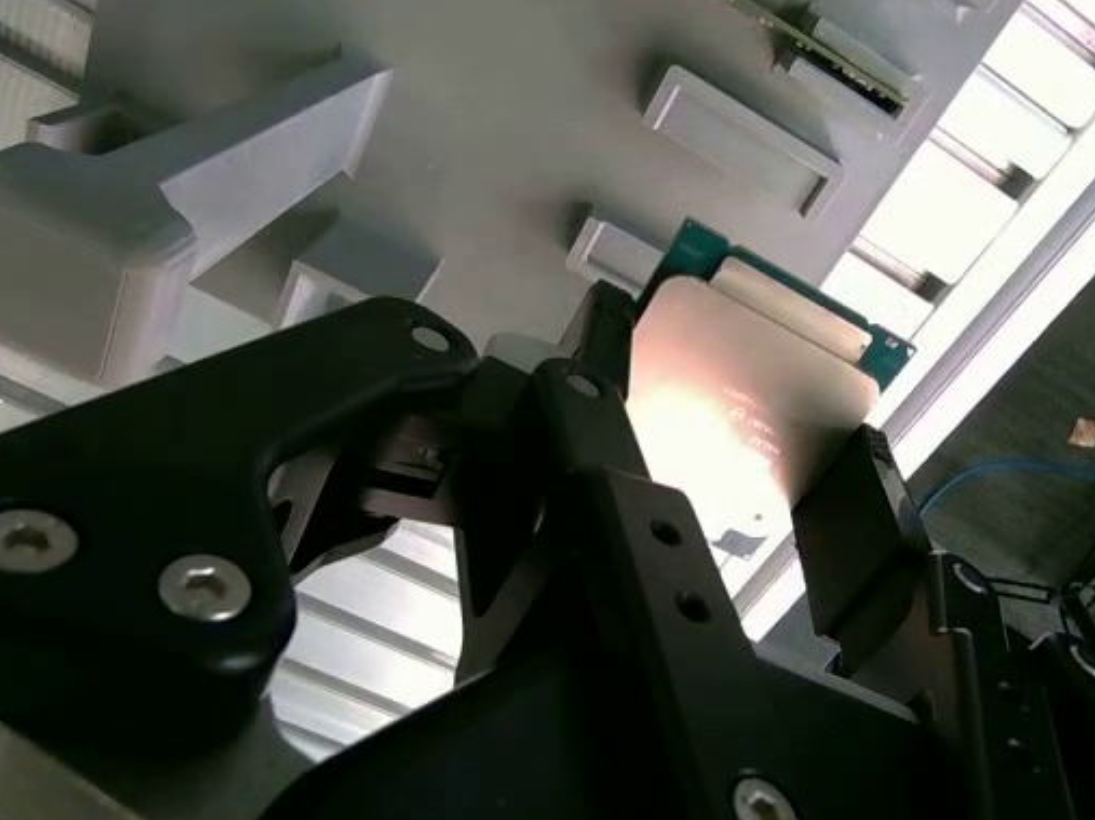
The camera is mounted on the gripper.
A grasp on the grey holder block at pixel <687, 106> requires a jaw opening of about 18 millimetres.
The true length of the grey holder block at pixel <687, 106>, not its pixel size, is 57 millimetres.
